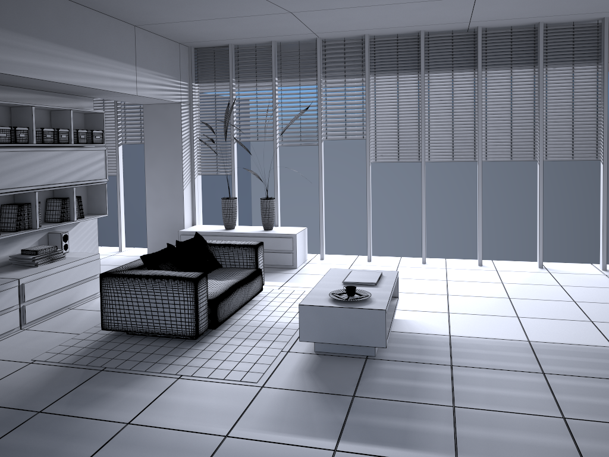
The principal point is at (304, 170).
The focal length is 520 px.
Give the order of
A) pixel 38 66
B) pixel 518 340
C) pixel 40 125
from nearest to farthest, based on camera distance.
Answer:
pixel 518 340 → pixel 38 66 → pixel 40 125

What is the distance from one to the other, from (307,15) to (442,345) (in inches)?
148

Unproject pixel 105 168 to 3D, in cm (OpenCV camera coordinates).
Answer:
(-236, -2, 622)

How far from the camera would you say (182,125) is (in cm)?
746

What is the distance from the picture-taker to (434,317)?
4.76 m

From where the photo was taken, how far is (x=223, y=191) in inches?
738

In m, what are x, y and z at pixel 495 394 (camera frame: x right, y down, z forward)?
(1.19, 1.40, 3.28)

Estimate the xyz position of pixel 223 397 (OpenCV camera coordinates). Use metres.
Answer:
(-0.51, 1.43, 3.29)

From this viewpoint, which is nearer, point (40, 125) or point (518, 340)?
point (518, 340)

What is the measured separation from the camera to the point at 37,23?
4.77 meters

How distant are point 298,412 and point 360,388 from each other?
490mm

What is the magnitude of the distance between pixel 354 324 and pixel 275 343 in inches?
29.3

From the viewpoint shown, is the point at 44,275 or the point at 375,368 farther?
the point at 44,275

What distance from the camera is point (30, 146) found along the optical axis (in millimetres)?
5474

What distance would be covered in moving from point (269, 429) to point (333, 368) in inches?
34.9

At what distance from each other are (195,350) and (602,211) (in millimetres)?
5108

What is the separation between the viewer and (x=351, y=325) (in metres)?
3.83

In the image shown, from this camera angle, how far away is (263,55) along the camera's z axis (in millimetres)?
7481

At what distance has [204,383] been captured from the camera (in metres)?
3.50

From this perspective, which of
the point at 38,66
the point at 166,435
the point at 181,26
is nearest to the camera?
the point at 166,435

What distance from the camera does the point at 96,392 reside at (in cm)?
340

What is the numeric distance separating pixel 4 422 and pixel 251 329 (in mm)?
1950

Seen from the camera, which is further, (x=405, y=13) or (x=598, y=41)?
(x=598, y=41)
